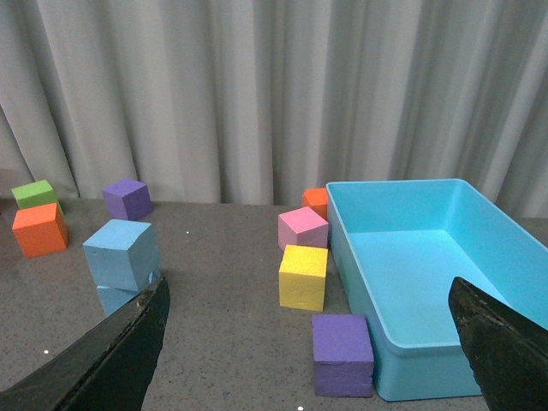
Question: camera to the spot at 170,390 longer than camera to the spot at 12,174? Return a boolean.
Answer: false

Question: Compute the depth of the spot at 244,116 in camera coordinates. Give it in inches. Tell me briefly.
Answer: Looks like 24.7 inches.

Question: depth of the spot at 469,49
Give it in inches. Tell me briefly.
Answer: Depth: 21.9 inches.

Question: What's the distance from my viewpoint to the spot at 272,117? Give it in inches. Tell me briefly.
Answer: Maybe 25.8 inches.

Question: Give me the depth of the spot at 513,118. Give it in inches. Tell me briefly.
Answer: That's 23.8 inches.

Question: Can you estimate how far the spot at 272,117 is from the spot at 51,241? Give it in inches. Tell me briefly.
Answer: Best guess: 17.5 inches.

